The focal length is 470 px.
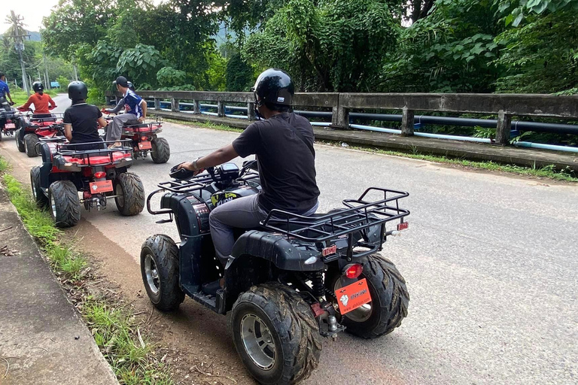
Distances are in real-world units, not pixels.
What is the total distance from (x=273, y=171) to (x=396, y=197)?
800 mm

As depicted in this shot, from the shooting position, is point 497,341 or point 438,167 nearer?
point 497,341

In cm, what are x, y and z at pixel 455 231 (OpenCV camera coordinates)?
(190, 45, 539)

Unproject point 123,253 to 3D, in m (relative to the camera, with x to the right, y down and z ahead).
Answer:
(-1.86, 0.68, 5.29)

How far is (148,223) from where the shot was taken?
20.9 feet

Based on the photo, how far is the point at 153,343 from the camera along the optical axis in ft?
11.0

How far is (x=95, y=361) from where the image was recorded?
9.09 feet

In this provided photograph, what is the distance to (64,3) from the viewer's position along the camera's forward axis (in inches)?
1160

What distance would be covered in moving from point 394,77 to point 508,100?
6312 mm

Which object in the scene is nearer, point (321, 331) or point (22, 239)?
point (321, 331)

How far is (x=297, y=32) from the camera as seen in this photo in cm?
1351

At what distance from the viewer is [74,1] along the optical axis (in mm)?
29344

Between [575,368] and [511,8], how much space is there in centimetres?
1006

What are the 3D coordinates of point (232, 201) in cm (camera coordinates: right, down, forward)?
(-40, 7, 332)

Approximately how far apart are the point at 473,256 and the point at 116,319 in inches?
132

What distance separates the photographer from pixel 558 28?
9.16 m

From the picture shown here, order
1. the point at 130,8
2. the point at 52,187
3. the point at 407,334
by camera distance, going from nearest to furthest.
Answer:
1. the point at 407,334
2. the point at 52,187
3. the point at 130,8

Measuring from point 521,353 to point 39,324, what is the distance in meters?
3.23

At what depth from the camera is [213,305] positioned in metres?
3.30

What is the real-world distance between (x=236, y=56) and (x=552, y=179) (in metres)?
20.4

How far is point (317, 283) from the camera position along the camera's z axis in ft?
9.59

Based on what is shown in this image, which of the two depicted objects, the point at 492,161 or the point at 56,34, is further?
the point at 56,34

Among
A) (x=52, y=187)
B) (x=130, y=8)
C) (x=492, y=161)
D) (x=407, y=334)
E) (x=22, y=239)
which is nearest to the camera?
(x=407, y=334)
